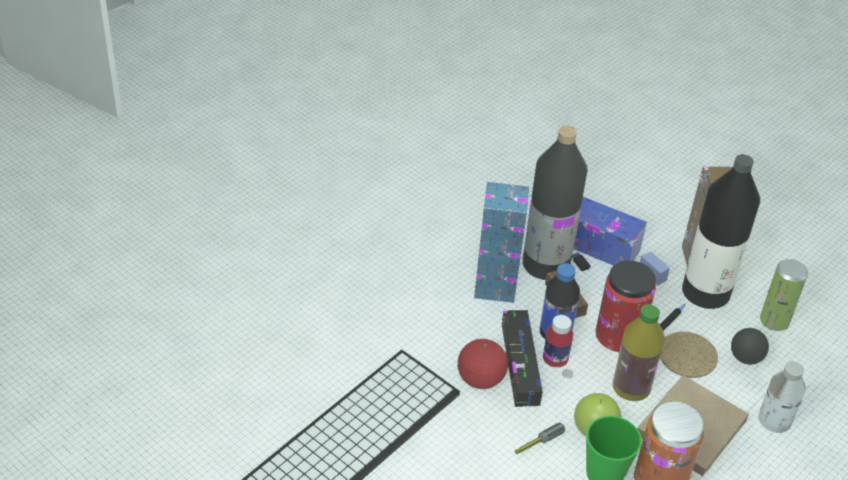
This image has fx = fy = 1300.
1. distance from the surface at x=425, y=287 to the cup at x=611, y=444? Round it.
0.5 metres
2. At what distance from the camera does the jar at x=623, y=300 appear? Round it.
2.1 metres
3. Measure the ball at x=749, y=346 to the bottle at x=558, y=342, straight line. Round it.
0.3 metres
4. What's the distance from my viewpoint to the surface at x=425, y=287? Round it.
2.3 metres
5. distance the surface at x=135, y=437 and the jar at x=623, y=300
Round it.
0.8 metres
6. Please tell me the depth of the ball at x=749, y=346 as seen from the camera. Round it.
2.2 metres
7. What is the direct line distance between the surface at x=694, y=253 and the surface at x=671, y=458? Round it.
0.5 metres
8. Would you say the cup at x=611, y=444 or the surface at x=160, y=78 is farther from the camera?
the surface at x=160, y=78
